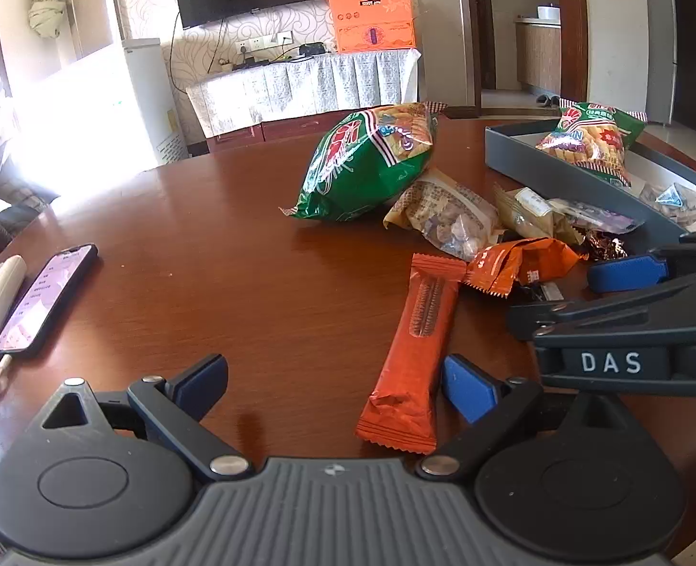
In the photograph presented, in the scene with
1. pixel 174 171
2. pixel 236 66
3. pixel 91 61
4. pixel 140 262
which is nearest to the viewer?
pixel 140 262

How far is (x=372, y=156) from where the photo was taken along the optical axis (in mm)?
228

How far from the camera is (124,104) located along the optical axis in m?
1.357

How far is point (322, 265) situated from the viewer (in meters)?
0.242

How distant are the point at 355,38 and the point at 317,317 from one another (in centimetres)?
182.9

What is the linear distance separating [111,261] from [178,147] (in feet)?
6.625

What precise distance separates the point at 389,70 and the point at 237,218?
167.9 centimetres

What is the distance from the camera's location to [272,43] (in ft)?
5.932

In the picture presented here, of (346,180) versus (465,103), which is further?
(465,103)

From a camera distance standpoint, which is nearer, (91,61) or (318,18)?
(91,61)

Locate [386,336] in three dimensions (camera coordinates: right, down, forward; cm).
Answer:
(2.1, 2.8, 18.7)

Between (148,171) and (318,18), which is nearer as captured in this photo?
(148,171)

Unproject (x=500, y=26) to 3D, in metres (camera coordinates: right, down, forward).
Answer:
(1.588, -2.586, 2.682)

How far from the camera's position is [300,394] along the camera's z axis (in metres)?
0.164

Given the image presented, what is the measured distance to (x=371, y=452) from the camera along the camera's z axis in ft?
0.454

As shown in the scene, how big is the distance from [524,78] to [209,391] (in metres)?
3.961

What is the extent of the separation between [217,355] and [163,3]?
8.210 ft

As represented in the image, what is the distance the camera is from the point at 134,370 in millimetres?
182

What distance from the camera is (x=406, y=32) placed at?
1.476 m

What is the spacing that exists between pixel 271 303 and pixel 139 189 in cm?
36.8

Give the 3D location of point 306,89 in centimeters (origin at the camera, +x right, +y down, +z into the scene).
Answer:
(-21.1, -100.5, 165.4)

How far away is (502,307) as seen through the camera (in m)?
0.191

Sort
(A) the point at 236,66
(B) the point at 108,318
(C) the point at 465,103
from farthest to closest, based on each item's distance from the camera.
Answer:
1. (C) the point at 465,103
2. (A) the point at 236,66
3. (B) the point at 108,318
